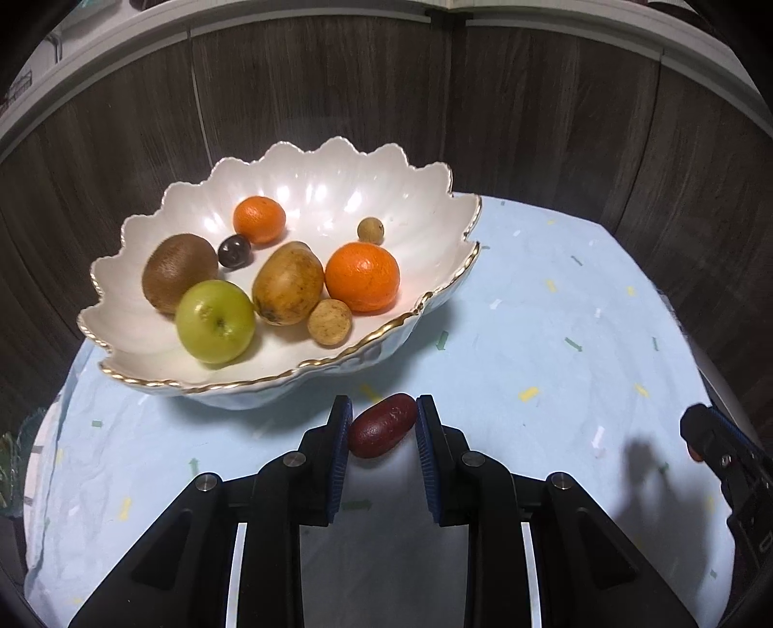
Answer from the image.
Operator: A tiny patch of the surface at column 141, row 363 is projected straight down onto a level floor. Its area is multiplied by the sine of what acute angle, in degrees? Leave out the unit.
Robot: 24
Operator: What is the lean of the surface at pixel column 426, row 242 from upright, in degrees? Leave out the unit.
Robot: 39
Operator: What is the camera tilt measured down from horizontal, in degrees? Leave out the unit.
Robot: 47
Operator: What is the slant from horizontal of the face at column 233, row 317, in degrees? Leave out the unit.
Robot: 57
